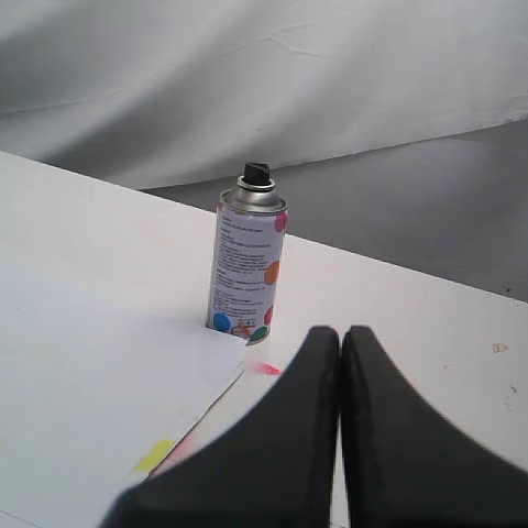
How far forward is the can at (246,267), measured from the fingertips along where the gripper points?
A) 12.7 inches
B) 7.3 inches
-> A)
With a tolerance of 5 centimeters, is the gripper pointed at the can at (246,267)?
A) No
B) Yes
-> A)
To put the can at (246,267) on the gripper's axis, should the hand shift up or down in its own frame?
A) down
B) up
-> A)
